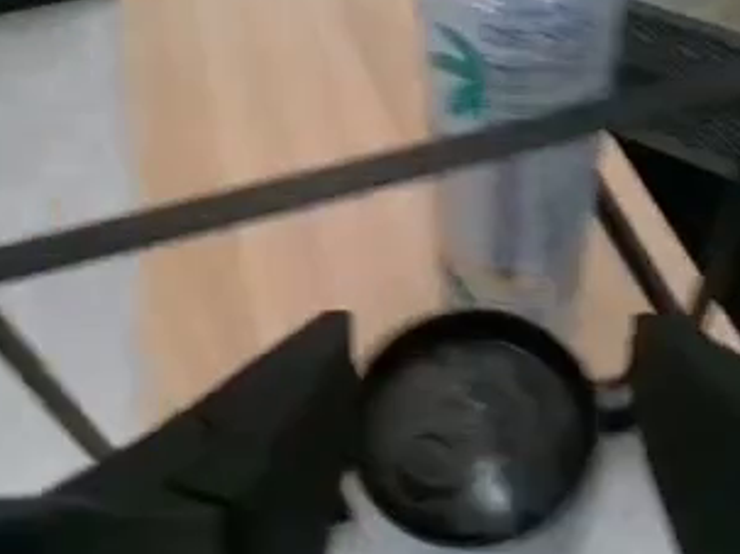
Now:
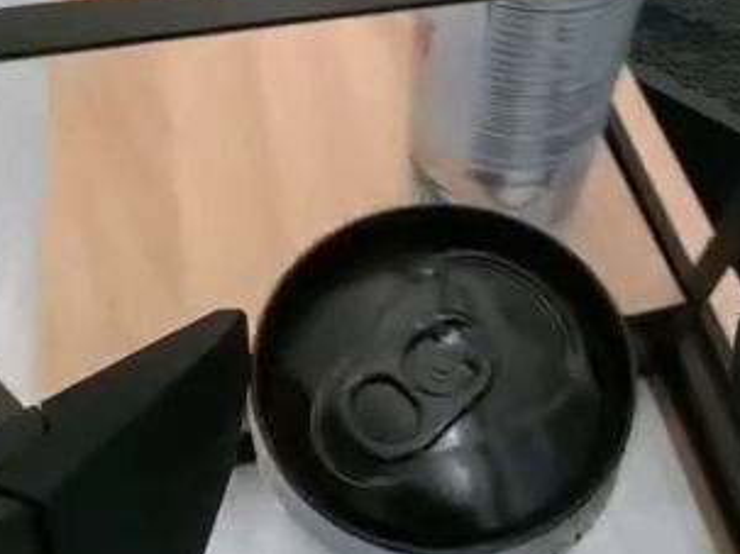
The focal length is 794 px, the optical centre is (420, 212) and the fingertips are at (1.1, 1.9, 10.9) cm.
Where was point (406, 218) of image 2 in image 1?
[438, 324]
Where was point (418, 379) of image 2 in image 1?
[453, 434]
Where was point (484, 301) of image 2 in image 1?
[499, 377]
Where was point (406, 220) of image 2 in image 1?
[438, 326]
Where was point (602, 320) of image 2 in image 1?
[581, 385]
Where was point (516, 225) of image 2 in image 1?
[519, 321]
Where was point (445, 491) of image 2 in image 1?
[474, 506]
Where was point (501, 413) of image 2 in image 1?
[512, 453]
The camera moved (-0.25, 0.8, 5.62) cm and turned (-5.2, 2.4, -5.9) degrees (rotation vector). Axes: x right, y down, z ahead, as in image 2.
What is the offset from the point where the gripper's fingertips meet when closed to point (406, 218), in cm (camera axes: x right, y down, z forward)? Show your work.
Match in image 1: (438, 324)
Lens distortion: small
Without the rotation = (438, 324) rotated by (5.2, -2.4, 5.9) degrees = (397, 251)
Shift in y = 251 - 218 = 33 px
Pixels from centre = 251 - 212 = 39 px
Depth = (focal length × move down - pixels from centre × move ahead) / shift = (794 × 0.8 - 39 × 5.62) / 33 = (635.2 - 219.18) / 33 = 416.02 / 33 = 12.6 cm
Right of the camera = (x - centre x) × depth / focal length = (406 - 420) × 12.6 / 794 = -0.2 cm
Down from the camera = (y - centre y) × depth / focal length = (218 - 212) × 12.6 / 794 = 0.1 cm
From the fingertips = (right, down, depth) - fingertips = (-0.2, 0.1, 12.6) - (1.1, 1.9, 10.9) = (-1.3, -1.8, 1.7) cm
Would the fingertips close on that exact spot? no
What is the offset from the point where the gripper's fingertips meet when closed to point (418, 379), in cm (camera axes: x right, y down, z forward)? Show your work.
Match in image 1: (453, 434)
Lens distortion: small, but the point shifts too little to triangulate reliably
Depth by eye ≈ 10.9 cm
Right of the camera = (x - centre x) × depth / focal length = (418 - 420) × 10.9 / 794 = 0.0 cm
Down from the camera = (y - centre y) × depth / focal length = (379 - 212) × 10.9 / 794 = 2.3 cm
From the fingertips = (right, down, depth) - fingertips = (0.0, 2.3, 10.9) - (1.1, 1.9, 10.9) = (-1.1, 0.4, 0.0) cm
Would the fingertips close on that exact spot? yes
